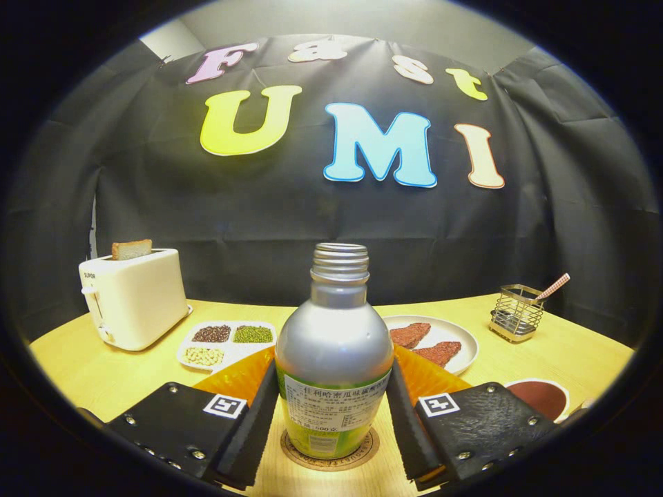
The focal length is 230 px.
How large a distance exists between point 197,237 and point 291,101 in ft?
1.759

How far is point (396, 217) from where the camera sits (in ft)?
1.955

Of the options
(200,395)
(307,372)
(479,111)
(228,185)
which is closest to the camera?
(200,395)

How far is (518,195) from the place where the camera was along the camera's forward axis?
2.134ft

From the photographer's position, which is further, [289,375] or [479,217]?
[479,217]

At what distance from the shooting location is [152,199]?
1.702 ft

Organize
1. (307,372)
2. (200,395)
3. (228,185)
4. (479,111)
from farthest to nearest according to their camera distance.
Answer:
(479,111), (228,185), (307,372), (200,395)

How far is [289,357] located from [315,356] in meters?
0.015

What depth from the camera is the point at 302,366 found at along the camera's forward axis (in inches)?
3.52

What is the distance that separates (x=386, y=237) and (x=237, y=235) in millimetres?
396

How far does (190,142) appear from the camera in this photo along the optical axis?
0.519 m

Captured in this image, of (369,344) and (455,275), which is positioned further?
(455,275)

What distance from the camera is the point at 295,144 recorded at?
1.821 feet

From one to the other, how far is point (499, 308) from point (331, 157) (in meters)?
0.602

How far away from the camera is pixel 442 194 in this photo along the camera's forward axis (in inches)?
23.97

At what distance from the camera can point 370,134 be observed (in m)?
0.575

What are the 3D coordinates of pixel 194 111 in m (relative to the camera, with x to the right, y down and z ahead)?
(-0.456, -0.531, 0.510)

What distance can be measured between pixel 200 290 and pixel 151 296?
0.954 feet

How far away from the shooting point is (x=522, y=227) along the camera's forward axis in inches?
25.89

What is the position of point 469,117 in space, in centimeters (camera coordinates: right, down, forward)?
(54.0, -60.1, 61.8)

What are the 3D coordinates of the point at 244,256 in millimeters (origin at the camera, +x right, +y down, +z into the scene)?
(-227, 22, 562)

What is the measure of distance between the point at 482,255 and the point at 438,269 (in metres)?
0.189

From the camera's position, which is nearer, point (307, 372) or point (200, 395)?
point (200, 395)
